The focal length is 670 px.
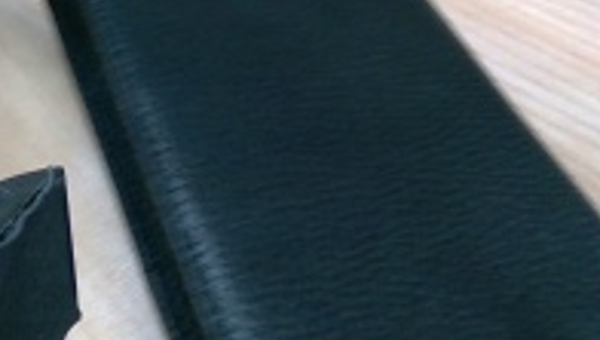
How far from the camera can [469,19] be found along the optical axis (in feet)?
0.638

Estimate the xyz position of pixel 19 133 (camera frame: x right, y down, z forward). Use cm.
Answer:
(-7.4, -1.0, 17.4)

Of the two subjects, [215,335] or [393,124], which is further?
[393,124]

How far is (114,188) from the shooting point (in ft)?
0.542

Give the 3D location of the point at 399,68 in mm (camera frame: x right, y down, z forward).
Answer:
(24, -25, 164)

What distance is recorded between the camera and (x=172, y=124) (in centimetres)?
13.8

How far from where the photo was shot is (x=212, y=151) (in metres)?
0.137

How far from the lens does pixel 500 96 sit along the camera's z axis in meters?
0.166

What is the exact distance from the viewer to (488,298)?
118mm

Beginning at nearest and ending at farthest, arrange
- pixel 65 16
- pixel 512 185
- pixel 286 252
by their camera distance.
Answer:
pixel 286 252 → pixel 512 185 → pixel 65 16

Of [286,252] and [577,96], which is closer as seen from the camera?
[286,252]

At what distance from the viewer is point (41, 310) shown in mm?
82

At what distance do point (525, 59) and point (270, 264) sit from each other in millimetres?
105

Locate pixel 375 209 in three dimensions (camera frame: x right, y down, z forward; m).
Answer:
(0.014, 0.008, 0.128)

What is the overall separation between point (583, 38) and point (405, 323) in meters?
0.121

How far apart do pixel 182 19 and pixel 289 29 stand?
0.026 m

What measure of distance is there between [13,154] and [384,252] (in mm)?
103

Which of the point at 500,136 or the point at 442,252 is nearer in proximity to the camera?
the point at 442,252

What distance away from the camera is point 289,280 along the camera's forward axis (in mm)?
116

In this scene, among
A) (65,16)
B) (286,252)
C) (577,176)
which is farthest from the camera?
(65,16)

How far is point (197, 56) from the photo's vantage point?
15.0 centimetres

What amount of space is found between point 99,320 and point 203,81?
0.190ft

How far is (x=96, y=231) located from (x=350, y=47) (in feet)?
0.249
